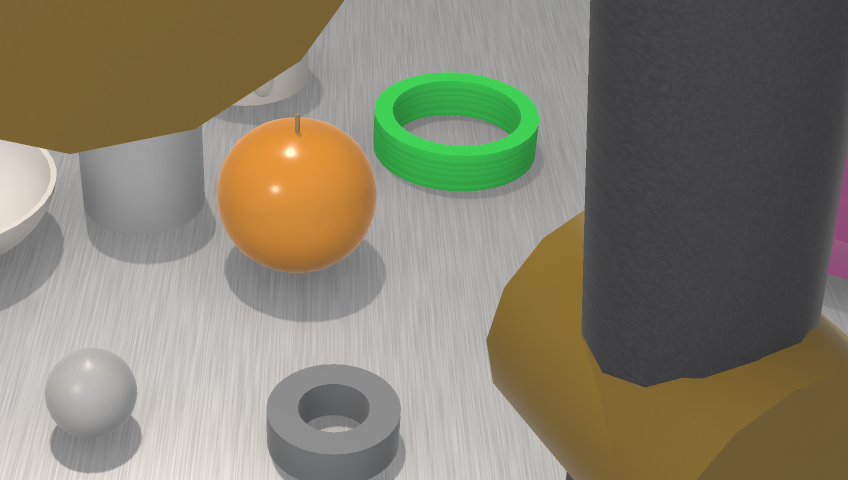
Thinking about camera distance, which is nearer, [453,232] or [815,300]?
[815,300]

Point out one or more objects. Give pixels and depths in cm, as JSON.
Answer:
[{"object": "ball", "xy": [91, 392], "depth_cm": 61.5}]

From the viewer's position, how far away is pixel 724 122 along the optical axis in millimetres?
365

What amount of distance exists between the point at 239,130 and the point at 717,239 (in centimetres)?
51.5

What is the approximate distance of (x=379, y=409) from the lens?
637mm

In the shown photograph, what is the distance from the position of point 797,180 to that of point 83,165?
0.473m

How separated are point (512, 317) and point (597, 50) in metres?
0.123

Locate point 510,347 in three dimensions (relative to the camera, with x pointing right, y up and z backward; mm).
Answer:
(29, -36, -480)

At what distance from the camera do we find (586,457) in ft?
1.467

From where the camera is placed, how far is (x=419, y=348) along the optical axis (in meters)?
0.703

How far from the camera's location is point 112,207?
0.762 metres

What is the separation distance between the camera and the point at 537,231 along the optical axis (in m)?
0.791

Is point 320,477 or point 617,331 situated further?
point 320,477

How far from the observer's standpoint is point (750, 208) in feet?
1.254

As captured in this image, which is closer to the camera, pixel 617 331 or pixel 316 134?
pixel 617 331

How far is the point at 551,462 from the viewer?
642 millimetres

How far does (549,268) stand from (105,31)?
0.873ft

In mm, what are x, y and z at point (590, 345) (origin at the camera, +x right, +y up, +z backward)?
(52, -33, -447)
